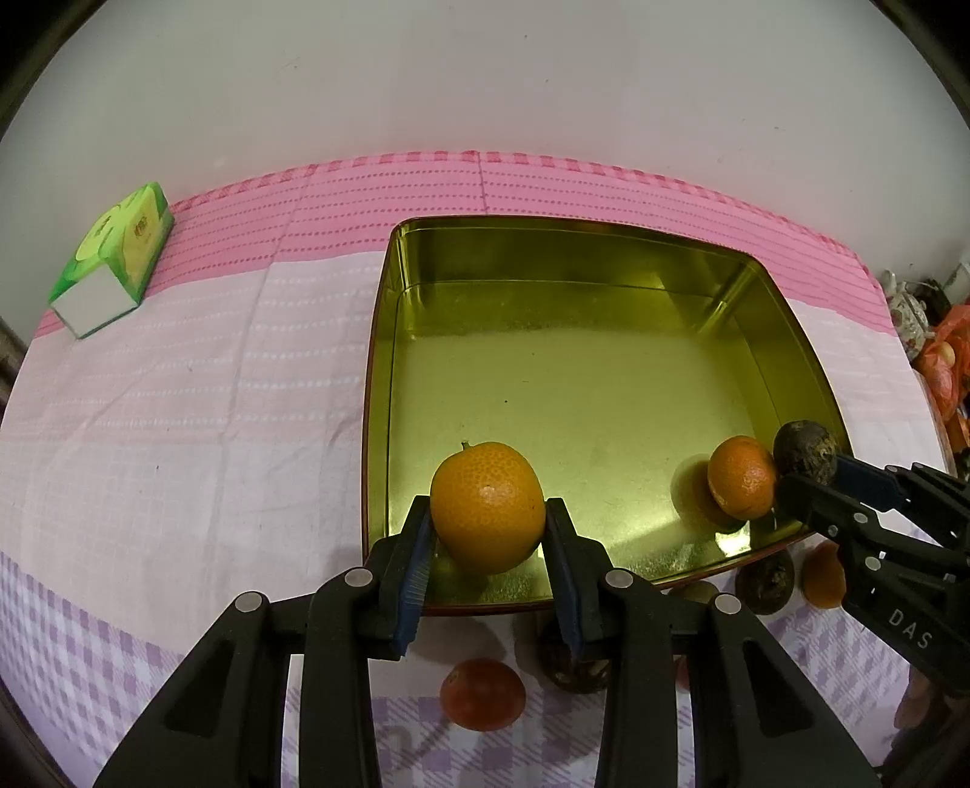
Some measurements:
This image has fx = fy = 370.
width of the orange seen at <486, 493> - 34mm.
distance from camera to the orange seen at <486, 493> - 100mm.
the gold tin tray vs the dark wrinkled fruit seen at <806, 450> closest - The dark wrinkled fruit.
